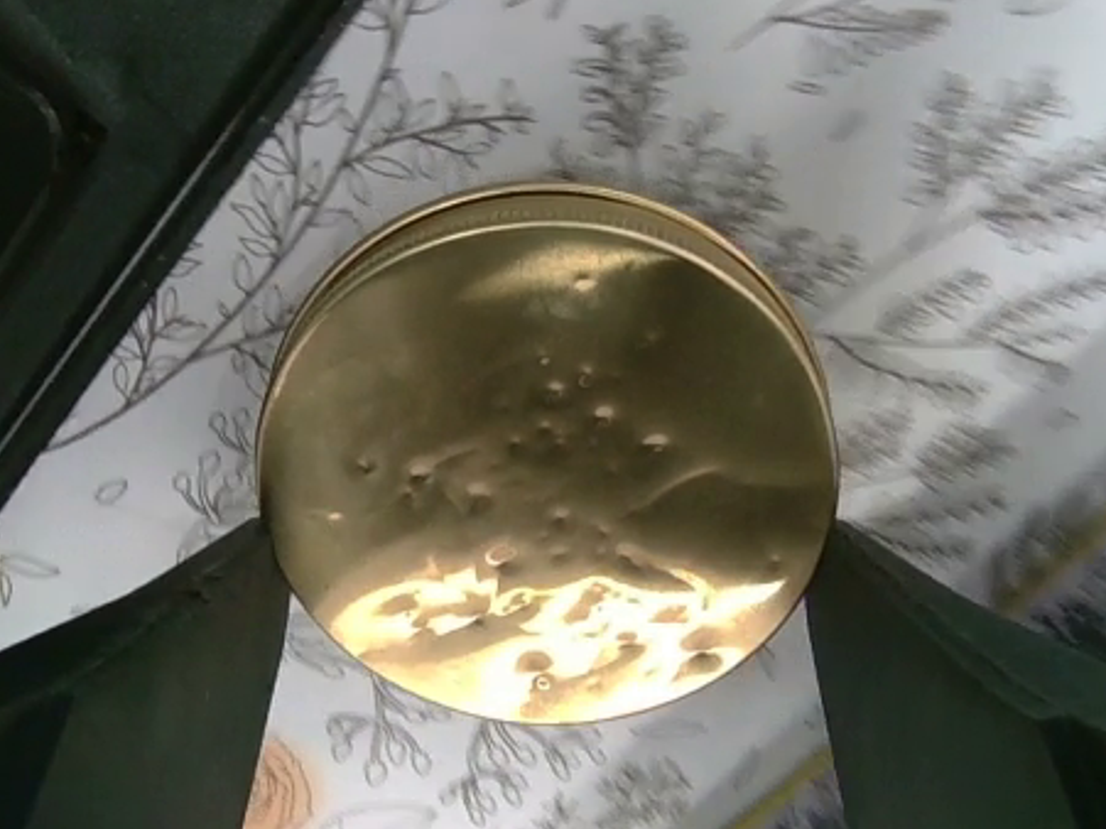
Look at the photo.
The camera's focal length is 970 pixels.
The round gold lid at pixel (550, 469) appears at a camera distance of 127mm.
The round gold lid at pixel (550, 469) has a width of 76mm.
